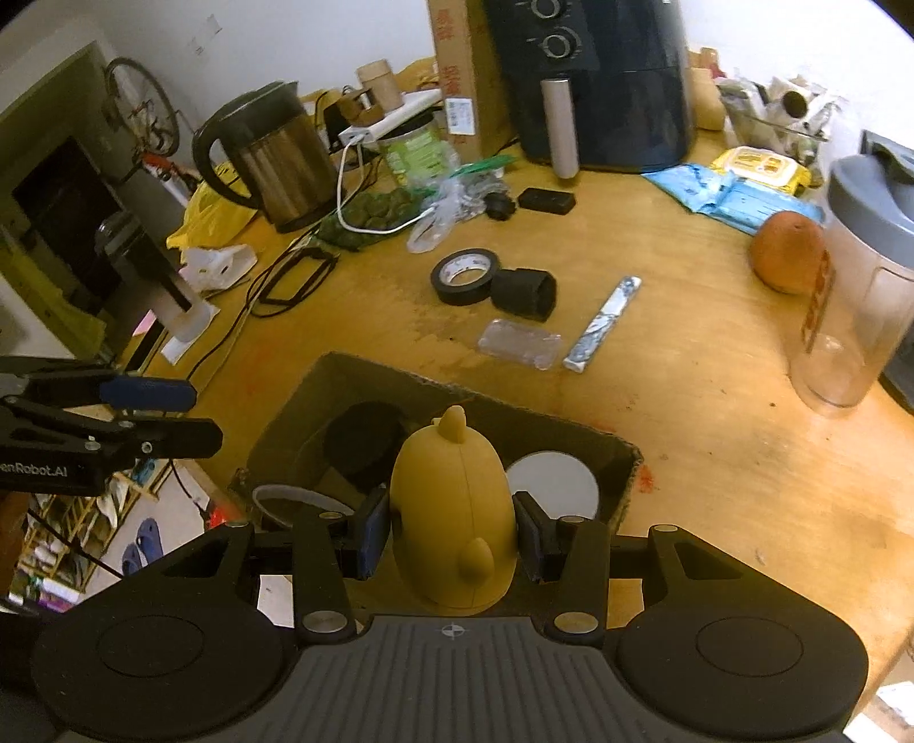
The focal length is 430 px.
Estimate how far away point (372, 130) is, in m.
0.488
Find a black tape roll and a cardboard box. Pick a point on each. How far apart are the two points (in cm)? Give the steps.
Black tape roll: at (455, 292), depth ≈ 40.5 cm
Cardboard box: at (474, 94), depth ≈ 48.7 cm
Offset in the image plane ≈ 32.3 cm
Depth offset = 48.7 - 40.5 = 8.2 cm
Straight-line distance = √(offset in the image plane² + depth offset²) = √(32.3² + 8.2²) = 33.3 cm
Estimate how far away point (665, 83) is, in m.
0.369
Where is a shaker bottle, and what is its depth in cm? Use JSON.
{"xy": [144, 267], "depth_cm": 46.1}
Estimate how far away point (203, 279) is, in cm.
60.8
